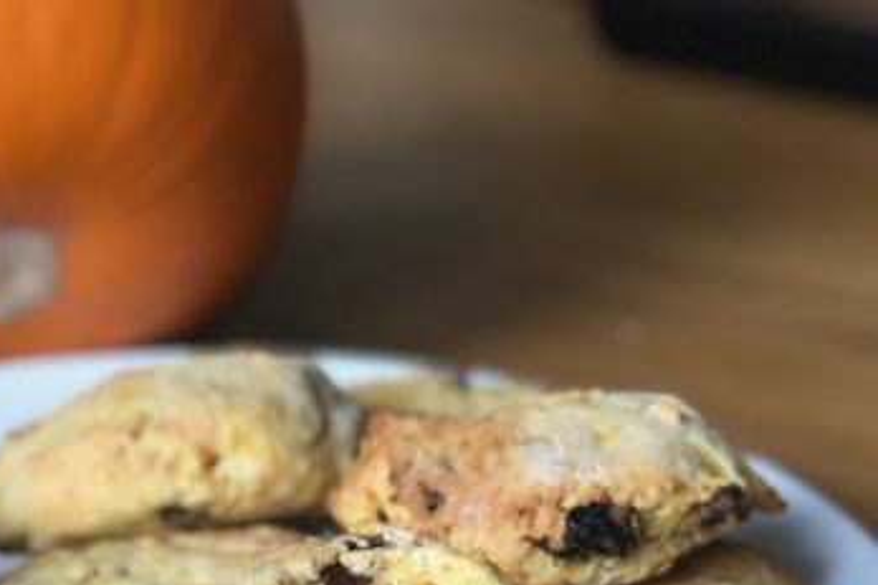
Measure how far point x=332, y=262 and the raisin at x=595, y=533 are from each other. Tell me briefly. Going straight from point x=332, y=262 to the raisin at x=595, y=533 covers 250 millimetres.
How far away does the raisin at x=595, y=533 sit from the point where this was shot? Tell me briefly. The camera sees the raisin at x=595, y=533 at a depth of 406 millimetres.
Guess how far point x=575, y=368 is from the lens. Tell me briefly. From the viewpoint of this photo, point x=575, y=368 is 595 millimetres away.
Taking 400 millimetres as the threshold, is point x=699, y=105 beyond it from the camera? yes
